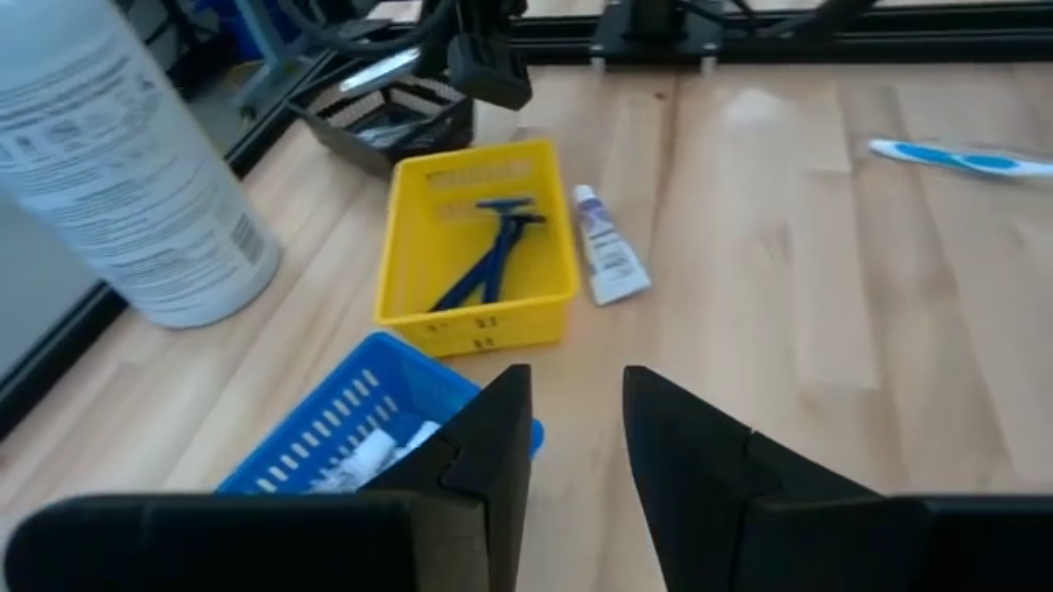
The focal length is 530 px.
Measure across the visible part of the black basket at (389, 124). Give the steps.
Actual size ≈ 16.2 cm
Edges: (289, 108), (473, 135)
Size in the image = √((473 − 289)² + (135 − 108)²) = 186 px
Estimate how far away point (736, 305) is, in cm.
33.4
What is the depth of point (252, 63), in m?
2.665
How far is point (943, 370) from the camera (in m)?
0.287
